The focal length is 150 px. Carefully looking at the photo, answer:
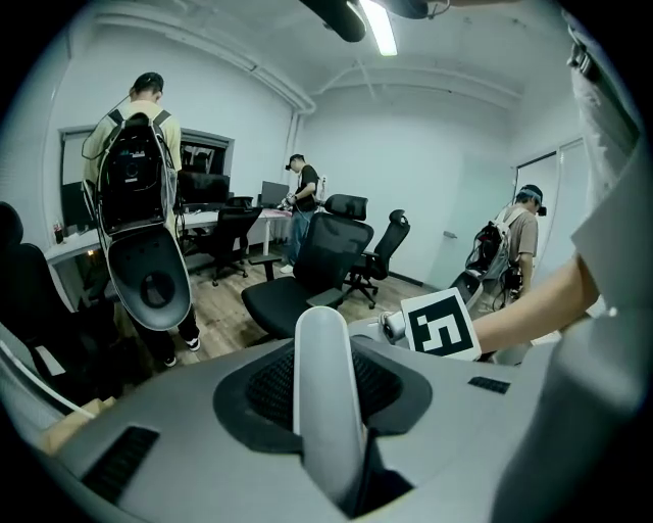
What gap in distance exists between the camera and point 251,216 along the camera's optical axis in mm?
1473

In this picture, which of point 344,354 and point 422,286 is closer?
point 344,354

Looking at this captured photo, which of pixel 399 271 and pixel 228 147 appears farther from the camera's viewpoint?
pixel 399 271

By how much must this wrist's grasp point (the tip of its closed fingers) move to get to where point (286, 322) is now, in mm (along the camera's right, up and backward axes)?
(-209, -256, -655)

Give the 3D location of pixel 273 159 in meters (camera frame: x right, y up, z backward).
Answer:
(-0.902, 1.846, -2.372)

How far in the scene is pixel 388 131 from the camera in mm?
1970

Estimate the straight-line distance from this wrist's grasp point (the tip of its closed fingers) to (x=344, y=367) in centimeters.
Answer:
2.6

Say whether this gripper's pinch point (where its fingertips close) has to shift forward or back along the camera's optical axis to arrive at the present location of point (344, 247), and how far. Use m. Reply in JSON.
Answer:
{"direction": "forward", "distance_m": 0.923}

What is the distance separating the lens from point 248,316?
1.292 meters

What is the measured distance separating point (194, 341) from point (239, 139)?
253.0 centimetres

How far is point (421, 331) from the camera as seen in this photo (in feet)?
0.409

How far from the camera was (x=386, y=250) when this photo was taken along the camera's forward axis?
165.1cm

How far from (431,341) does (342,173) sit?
9.699 feet

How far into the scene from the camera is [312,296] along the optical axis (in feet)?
3.414

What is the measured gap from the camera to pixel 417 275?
2.434 m

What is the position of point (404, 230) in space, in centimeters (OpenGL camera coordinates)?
(82.9, 34.3, -147.5)

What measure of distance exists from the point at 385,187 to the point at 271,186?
6.125ft

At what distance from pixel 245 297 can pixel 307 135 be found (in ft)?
10.694

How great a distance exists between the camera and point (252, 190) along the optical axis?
7.370 ft

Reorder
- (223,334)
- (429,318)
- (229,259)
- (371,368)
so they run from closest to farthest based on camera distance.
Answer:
1. (371,368)
2. (429,318)
3. (223,334)
4. (229,259)

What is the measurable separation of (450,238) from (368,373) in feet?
9.093

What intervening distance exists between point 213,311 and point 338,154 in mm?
3000

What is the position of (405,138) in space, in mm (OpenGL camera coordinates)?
(1293, 2000, -1894)

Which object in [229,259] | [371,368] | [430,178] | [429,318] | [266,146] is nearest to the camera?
[371,368]

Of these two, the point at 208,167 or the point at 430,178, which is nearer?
the point at 208,167

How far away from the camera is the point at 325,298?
0.727m

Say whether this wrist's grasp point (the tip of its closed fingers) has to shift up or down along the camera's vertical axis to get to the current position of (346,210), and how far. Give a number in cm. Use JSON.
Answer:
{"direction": "up", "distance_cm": 43.6}
